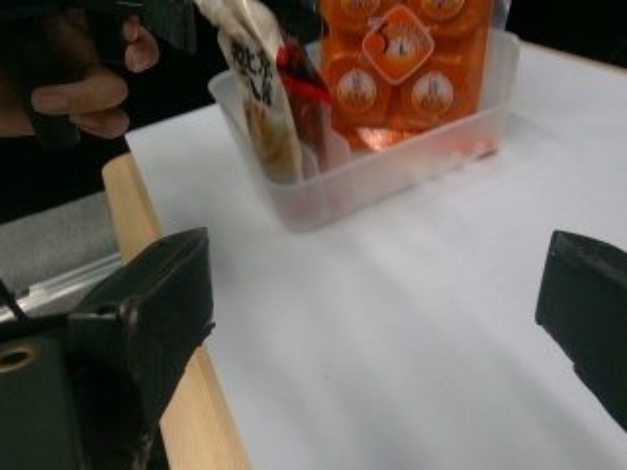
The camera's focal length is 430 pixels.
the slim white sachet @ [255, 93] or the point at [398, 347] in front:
The point at [398, 347].
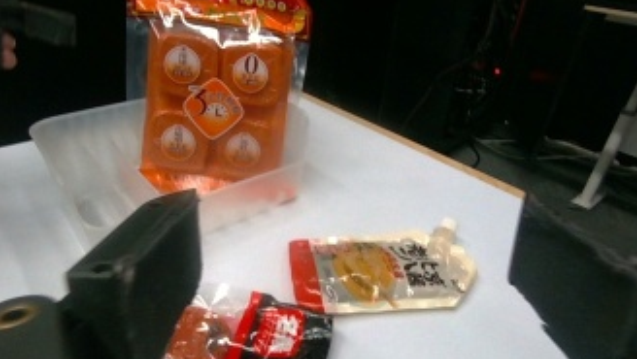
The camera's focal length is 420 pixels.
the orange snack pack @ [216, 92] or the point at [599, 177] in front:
The orange snack pack @ [216, 92].
